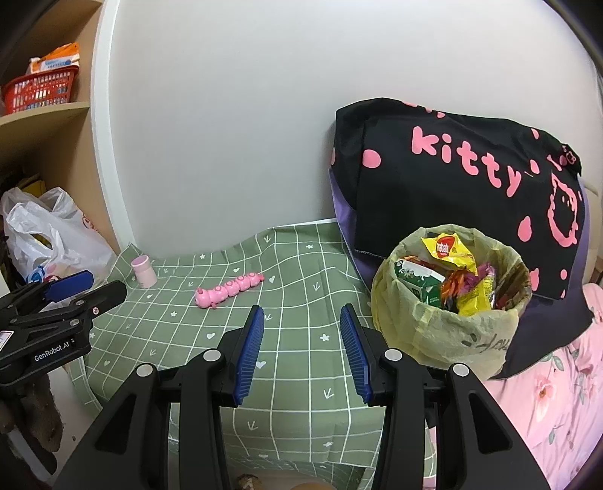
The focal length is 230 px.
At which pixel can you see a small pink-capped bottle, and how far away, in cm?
(144, 272), 45.5 cm

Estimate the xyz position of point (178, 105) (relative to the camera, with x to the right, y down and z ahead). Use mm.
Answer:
(-269, -323, 378)

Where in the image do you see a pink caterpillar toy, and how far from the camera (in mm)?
(228, 288), 425 mm

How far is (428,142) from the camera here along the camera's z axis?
352 mm

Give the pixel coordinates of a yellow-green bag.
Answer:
[448,323]

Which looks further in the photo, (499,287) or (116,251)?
(116,251)

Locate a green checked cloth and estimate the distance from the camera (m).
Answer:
(294, 302), 0.411 m

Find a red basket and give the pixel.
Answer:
[37,90]

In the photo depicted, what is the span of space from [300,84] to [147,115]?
0.35 meters

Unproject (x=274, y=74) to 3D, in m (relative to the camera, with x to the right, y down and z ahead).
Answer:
(-0.054, -0.359, 0.364)

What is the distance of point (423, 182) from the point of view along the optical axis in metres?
0.35

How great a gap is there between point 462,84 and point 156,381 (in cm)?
69.8

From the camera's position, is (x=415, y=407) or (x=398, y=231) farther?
(x=398, y=231)

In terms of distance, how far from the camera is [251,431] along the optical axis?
218 mm

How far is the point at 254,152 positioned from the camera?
1.465 ft

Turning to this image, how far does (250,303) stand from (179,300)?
158 millimetres

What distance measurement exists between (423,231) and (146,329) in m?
0.52

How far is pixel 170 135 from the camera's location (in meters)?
0.41

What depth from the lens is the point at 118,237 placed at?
472 millimetres

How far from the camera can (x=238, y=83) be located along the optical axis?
369 mm

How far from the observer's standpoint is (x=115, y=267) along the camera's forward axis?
1.363 ft
